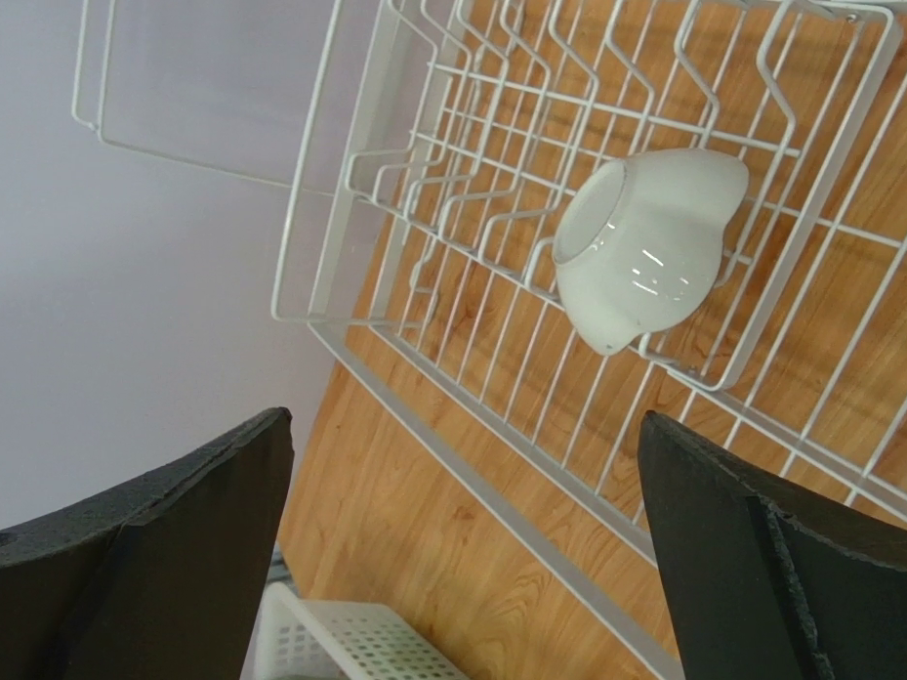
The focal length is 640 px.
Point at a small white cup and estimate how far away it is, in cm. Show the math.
Position in the image: (639, 237)
Edges: (602, 355), (671, 149)
Size in the image = √((671 - 602)² + (355 - 149)²) = 217 px
Physical size ≈ 8.9 cm
Depth = focal length · physical size / size in the image = 640 · 8.9 / 217 = 26.2 cm
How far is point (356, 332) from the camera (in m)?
0.632
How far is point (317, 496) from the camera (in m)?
0.696
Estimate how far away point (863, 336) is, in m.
0.288
